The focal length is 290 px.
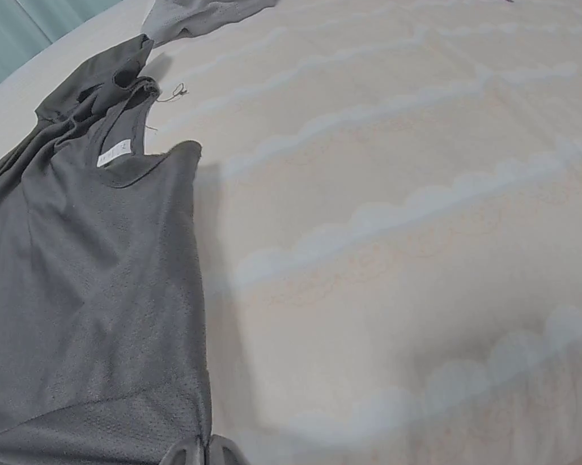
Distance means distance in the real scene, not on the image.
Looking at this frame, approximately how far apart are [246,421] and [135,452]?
47 millimetres

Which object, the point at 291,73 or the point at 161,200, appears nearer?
the point at 161,200

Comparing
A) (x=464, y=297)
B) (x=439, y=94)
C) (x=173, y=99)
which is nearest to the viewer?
(x=464, y=297)

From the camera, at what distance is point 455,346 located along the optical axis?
0.352 ft

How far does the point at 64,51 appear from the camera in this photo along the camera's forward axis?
62.4cm

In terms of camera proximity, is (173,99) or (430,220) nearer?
(430,220)

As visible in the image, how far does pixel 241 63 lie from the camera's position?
25.6 centimetres

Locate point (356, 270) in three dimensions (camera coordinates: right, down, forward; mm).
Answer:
(29, 16, 130)

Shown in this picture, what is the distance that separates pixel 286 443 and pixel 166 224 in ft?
0.36

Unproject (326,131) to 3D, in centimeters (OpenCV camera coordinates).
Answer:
(2.3, -6.1, 18.3)

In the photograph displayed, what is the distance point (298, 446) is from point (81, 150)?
0.949 feet

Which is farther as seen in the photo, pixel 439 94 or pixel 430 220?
pixel 439 94

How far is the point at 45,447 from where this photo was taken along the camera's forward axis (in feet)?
0.25

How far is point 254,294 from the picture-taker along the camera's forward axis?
13.0cm

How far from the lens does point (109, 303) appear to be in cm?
11.8

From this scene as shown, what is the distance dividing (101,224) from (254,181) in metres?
0.09

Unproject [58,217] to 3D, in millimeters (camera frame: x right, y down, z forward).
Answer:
(-159, -17, 163)

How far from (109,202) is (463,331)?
0.19 m

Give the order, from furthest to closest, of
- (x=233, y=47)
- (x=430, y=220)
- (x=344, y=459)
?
(x=233, y=47) > (x=430, y=220) > (x=344, y=459)

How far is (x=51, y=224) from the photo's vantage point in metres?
0.16

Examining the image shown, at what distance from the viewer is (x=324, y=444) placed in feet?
0.31

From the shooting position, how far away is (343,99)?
0.653 feet

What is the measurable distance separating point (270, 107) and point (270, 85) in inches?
1.18
